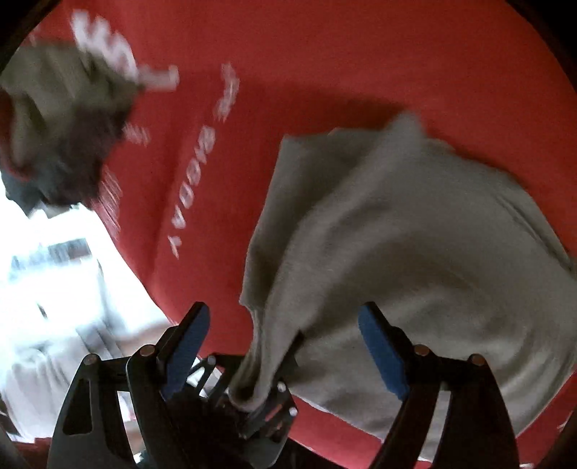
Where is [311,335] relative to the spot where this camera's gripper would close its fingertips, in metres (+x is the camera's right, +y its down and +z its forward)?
(0.024, 0.043, 0.056)

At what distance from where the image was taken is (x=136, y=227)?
37.7 cm

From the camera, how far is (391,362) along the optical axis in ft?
0.248

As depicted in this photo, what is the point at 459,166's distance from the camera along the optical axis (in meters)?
0.115

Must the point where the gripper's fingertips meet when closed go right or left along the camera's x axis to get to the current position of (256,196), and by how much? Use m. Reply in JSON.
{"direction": "left", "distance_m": 0.029}

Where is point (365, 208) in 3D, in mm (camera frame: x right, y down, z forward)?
(62, -28, 158)

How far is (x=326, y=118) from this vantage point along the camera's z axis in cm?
16.9

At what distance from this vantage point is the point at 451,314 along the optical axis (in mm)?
131

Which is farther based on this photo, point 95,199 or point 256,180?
point 95,199

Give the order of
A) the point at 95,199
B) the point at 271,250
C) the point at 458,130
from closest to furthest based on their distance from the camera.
the point at 458,130, the point at 271,250, the point at 95,199

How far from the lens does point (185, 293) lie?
0.304 metres

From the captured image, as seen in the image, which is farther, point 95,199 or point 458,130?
point 95,199

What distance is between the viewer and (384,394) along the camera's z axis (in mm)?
163

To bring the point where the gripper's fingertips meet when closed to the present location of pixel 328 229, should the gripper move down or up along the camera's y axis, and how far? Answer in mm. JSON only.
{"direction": "up", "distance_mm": 49}

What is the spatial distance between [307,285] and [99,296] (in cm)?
199.2

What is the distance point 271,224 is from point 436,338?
175 mm

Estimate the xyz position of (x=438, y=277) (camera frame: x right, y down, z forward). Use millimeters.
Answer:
(117, 24, 136)

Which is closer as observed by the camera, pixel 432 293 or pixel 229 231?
pixel 432 293

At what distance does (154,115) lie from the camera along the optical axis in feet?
1.049

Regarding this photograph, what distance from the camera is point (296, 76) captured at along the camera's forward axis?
16.3cm

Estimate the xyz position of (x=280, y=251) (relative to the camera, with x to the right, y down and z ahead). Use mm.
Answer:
(-3, 5, 197)

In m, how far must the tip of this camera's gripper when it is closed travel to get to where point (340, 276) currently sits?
0.063

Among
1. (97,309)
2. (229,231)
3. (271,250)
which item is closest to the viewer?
(271,250)

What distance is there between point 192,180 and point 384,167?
24.2cm

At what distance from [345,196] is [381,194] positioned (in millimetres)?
28

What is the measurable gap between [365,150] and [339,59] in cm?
9.0

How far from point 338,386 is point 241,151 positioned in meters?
0.271
